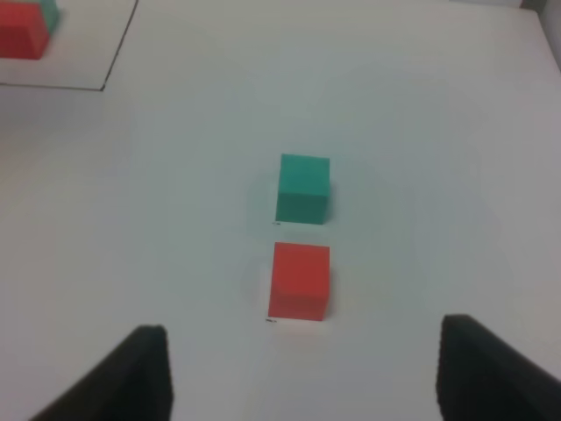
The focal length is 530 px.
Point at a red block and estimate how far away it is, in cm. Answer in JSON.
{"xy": [301, 267], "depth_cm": 37.1}
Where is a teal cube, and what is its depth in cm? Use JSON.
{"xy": [302, 199], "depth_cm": 41.7}
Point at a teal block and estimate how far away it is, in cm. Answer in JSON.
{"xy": [51, 15], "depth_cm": 57.0}
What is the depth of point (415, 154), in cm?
50.8
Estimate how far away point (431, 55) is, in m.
0.61
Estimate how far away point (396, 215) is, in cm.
45.8
